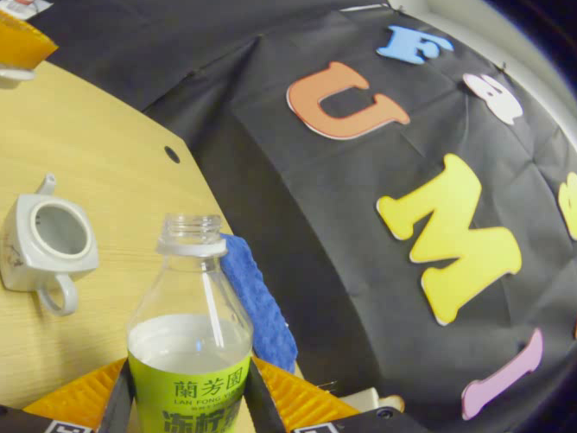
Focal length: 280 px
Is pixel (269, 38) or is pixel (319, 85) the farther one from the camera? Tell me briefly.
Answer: Pixel (269, 38), by depth.
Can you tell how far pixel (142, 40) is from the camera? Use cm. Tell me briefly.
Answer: The camera is 66.9 centimetres from pixel (142, 40).
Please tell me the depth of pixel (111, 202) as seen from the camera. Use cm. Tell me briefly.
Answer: 33.0 centimetres.
